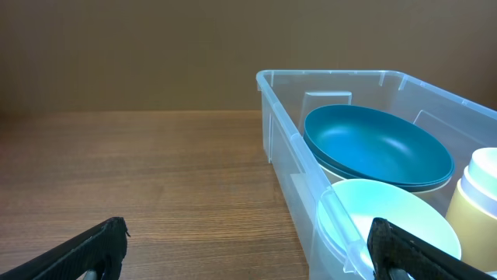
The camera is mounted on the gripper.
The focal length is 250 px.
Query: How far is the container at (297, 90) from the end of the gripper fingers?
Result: Roughly 0.386 meters.
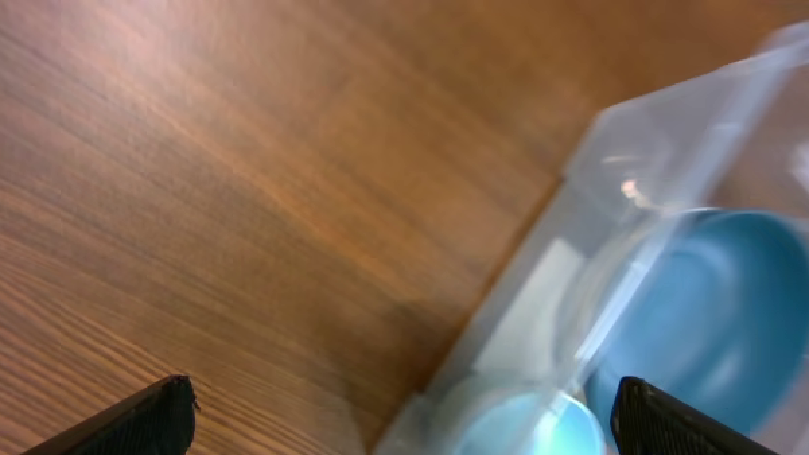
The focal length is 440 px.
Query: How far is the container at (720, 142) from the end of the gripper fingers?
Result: Roughly 0.206 meters.
